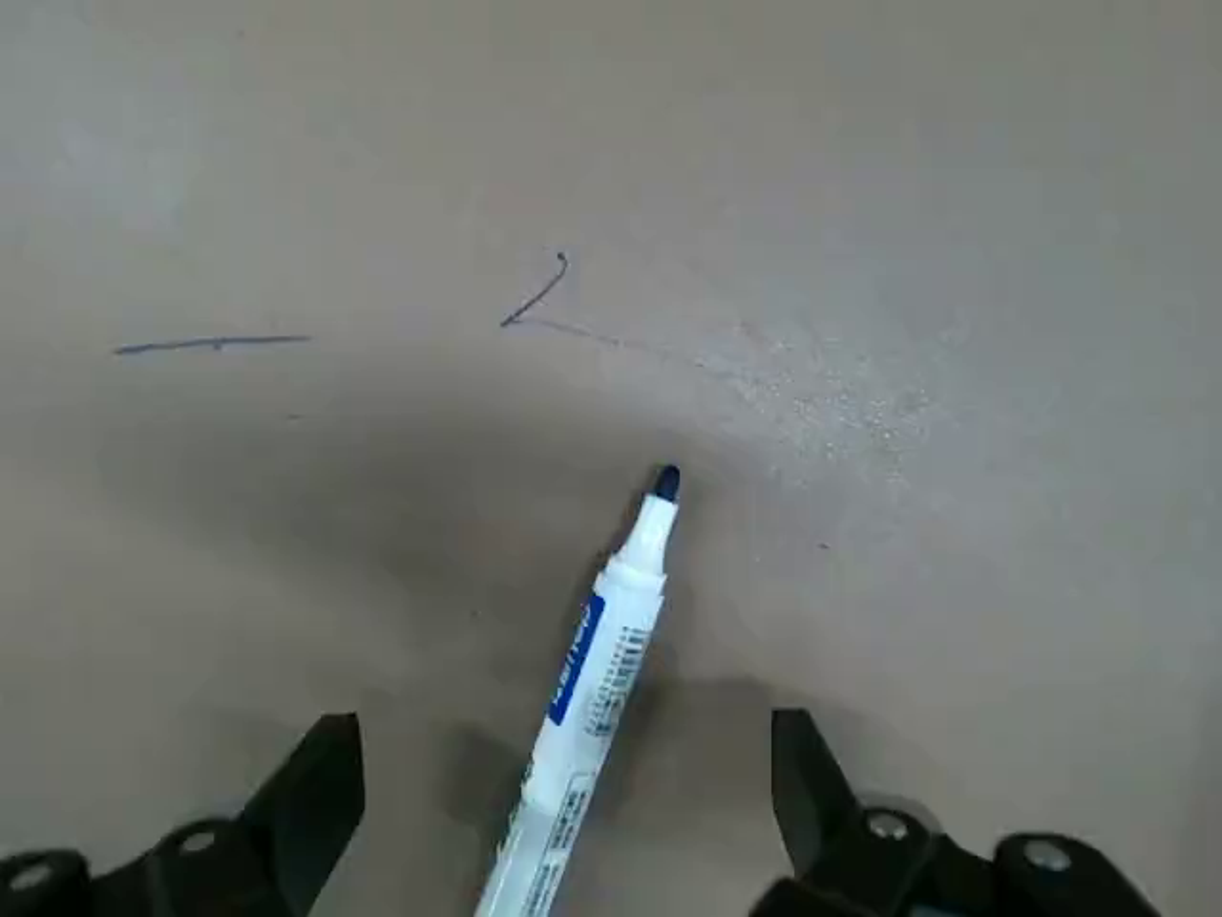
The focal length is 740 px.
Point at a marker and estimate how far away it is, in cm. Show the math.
Location: (590, 667)
Edge pixels: (558, 685), (623, 708)
Size in the image = √((623 − 558)² + (708 − 685)²) = 69 px
True size ≈ 1.4 cm
Depth = focal length × true size / size in the image = 740 × 1.4 / 69 = 15.0 cm
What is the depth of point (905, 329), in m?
0.158
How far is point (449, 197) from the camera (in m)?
0.163
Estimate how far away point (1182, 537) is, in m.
0.155
